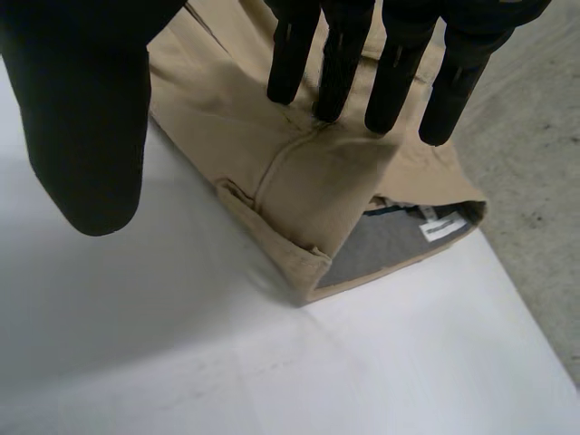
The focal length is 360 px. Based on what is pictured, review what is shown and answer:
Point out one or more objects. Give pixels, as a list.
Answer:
- waistband (390, 239)

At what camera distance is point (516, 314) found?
0.470 metres

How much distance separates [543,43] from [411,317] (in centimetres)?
47.8

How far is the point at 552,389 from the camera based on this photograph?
427 mm

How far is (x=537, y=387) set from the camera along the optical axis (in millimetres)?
410

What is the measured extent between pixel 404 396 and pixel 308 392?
0.096 meters

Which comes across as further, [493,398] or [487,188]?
[487,188]

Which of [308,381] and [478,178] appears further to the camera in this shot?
[478,178]

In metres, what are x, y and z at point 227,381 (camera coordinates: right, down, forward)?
(-0.036, 0.101, 0.215)

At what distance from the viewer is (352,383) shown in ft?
0.866

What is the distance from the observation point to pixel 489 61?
570 millimetres

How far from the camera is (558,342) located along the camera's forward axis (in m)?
0.495

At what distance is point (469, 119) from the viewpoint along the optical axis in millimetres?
586

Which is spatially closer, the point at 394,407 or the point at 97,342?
the point at 97,342

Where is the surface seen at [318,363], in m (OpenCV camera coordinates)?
(0.023, 0.108, 0.256)

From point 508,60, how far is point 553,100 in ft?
0.307

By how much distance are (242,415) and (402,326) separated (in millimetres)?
176

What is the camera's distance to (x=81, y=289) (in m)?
0.195
